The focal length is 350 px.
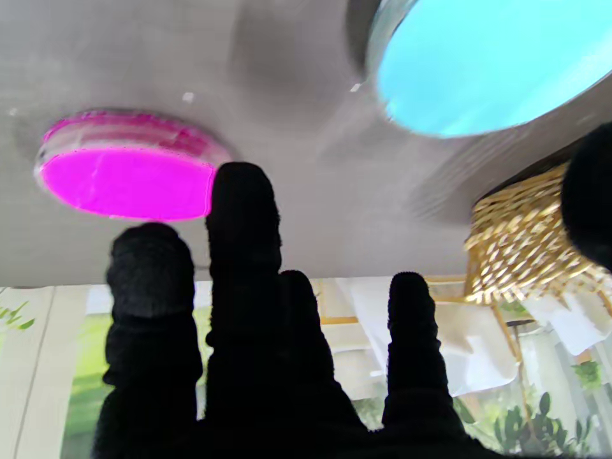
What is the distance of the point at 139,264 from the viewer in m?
0.087

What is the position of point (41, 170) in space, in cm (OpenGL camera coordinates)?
(-11.6, 2.6, -15.0)

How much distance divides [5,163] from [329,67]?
168 mm

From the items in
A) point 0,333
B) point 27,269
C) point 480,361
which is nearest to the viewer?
point 27,269

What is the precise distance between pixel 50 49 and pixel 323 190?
0.167 metres

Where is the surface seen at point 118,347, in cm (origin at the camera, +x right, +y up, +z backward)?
(-5.0, -3.1, -9.2)

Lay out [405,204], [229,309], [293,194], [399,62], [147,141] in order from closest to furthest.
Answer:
[229,309] → [399,62] → [147,141] → [293,194] → [405,204]

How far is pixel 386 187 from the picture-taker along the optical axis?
0.249 m

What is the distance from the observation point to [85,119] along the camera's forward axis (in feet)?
0.470

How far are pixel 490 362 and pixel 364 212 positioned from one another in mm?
537

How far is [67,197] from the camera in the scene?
0.175 meters

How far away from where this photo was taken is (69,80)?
12.5cm

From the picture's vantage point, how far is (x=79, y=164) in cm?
14.8

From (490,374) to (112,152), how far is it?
28.46 inches

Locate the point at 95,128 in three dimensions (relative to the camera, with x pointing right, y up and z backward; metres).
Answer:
(-0.086, 0.042, -0.141)

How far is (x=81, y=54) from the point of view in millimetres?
115

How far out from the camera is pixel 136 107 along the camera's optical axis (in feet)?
0.467

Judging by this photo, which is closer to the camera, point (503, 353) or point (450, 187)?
point (450, 187)

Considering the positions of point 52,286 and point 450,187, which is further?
point 52,286

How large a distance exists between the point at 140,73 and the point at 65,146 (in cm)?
4.7

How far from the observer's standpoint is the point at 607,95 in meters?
0.165

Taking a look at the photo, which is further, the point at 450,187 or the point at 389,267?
the point at 389,267
